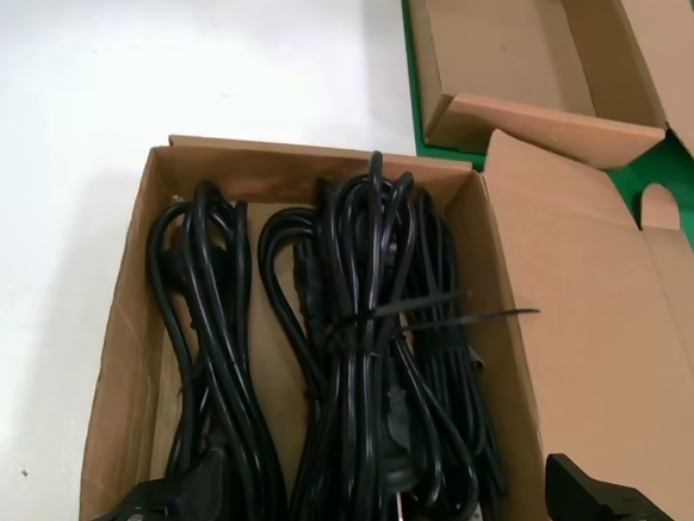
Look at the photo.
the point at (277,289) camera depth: 27 cm
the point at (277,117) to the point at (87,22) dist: 15 cm
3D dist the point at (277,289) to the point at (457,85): 24 cm
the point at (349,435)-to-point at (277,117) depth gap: 14 cm
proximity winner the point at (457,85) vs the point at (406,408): The point at (406,408)
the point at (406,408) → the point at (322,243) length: 9 cm
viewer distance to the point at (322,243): 23 cm
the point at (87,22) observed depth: 33 cm
